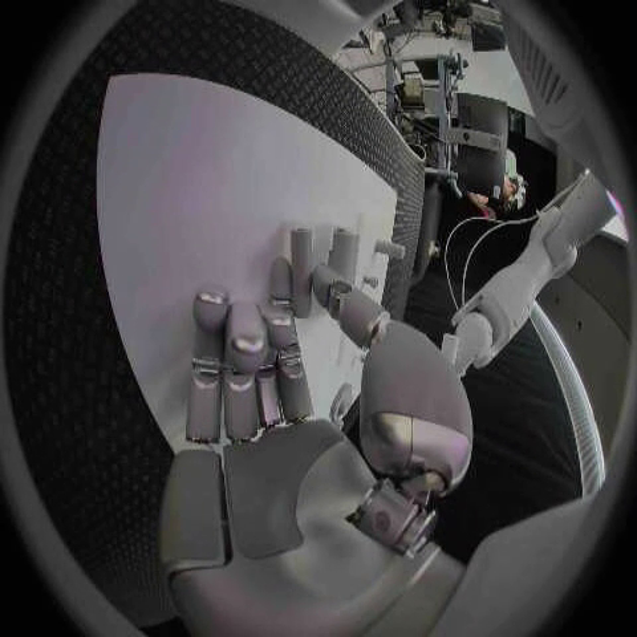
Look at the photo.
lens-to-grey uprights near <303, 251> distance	12 centimetres
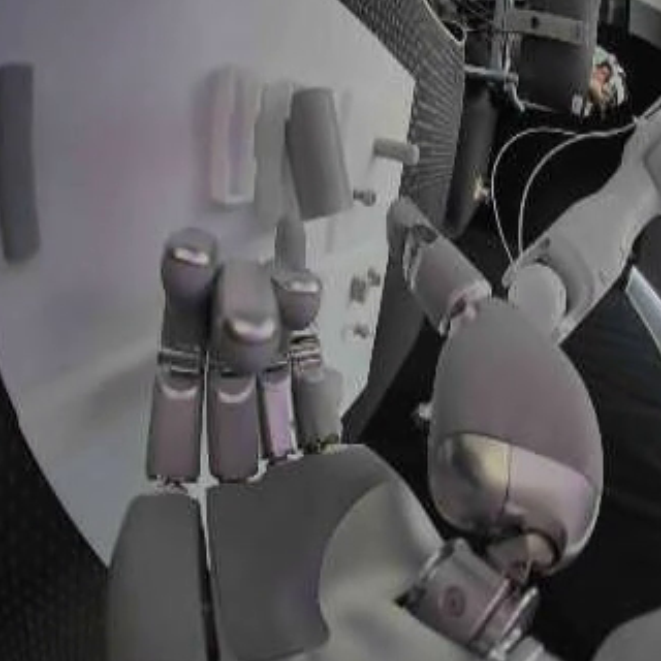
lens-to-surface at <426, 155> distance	38 centimetres
